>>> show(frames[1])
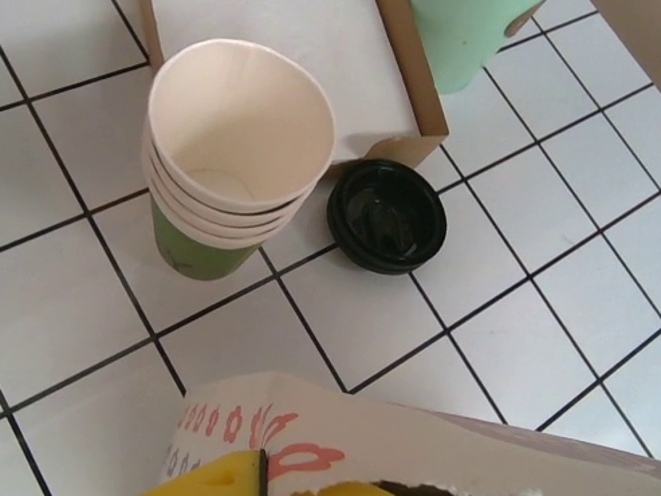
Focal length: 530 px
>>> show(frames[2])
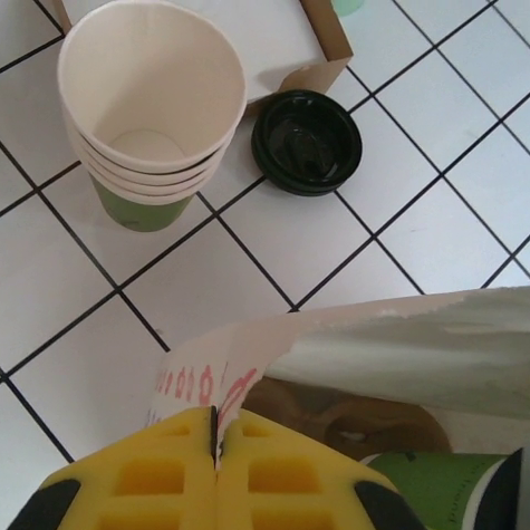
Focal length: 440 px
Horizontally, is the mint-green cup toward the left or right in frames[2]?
left
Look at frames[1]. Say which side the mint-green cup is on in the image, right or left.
right
